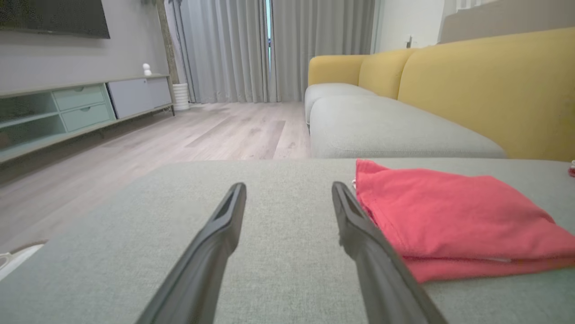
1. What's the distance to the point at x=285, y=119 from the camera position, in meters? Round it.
2.43 meters.
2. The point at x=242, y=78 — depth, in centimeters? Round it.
348 centimeters.
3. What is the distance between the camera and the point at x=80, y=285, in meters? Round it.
0.20 meters.
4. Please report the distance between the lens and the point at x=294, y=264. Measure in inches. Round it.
9 inches.
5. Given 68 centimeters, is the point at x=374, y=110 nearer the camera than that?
Nope.
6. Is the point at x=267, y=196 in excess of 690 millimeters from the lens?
Nope.
